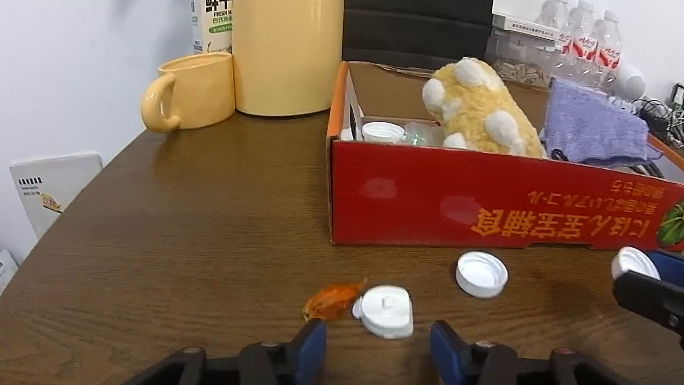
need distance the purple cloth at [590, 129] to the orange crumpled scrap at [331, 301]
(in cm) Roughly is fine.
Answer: 24 centimeters or so.
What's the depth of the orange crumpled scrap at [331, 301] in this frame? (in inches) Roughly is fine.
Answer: Its depth is about 7 inches.
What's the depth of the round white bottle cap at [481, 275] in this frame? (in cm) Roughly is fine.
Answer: Roughly 20 centimeters.
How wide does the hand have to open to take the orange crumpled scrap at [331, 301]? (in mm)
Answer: That'd be about 17 millimeters.
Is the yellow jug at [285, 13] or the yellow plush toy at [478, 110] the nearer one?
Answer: That would be the yellow plush toy.
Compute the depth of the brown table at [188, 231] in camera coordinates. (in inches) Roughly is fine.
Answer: About 9 inches.
